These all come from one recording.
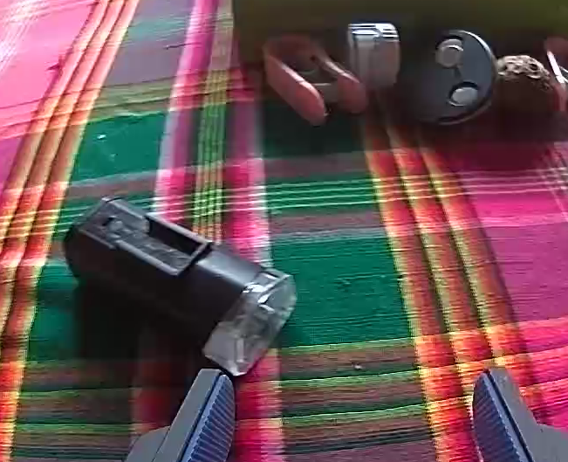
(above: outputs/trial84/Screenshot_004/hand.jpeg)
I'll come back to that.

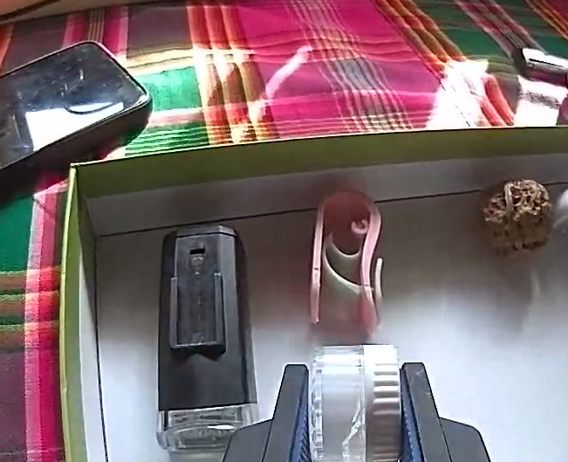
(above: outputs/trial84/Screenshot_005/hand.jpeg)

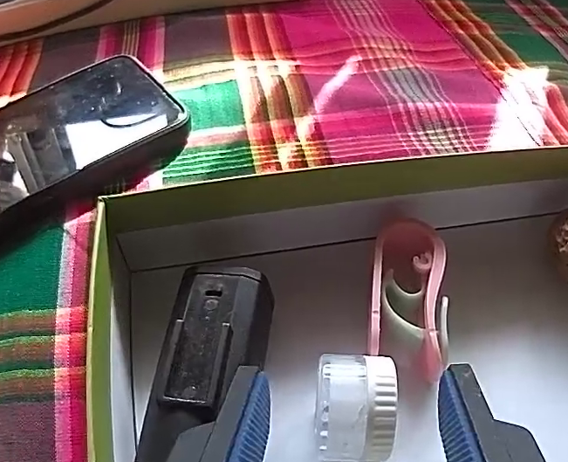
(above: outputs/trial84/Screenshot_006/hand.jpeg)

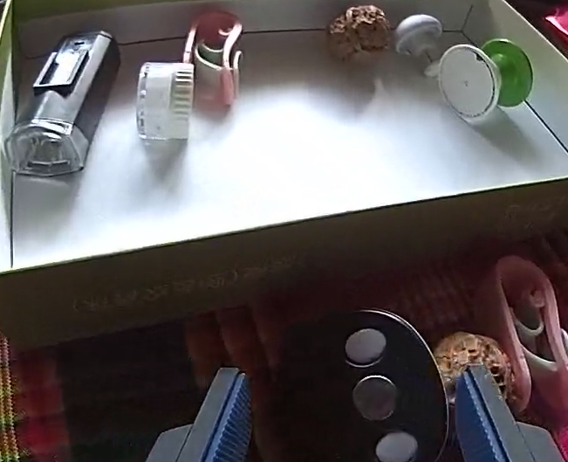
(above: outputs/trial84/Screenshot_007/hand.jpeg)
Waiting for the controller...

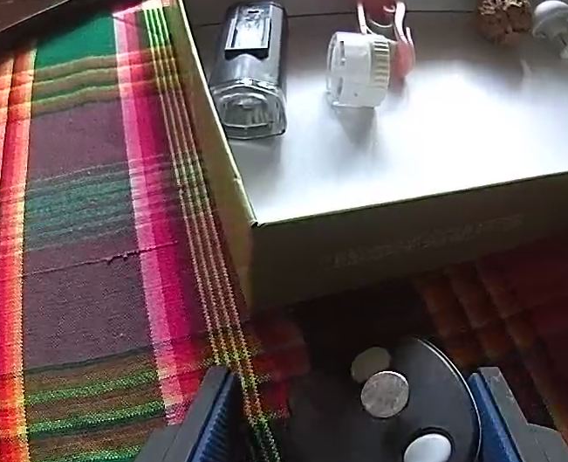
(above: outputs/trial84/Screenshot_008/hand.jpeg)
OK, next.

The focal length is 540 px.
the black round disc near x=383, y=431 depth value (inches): 4.3
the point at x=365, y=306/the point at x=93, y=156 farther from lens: point at x=93, y=156
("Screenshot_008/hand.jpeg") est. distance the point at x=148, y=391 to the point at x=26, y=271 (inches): 2.1
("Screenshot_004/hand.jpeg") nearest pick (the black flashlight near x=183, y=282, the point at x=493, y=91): black flashlight near x=183, y=282
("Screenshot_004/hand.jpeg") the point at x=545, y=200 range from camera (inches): 6.7
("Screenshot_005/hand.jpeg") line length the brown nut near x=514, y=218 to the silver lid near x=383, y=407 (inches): 4.0
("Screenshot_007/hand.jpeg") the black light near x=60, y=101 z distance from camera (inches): 6.6
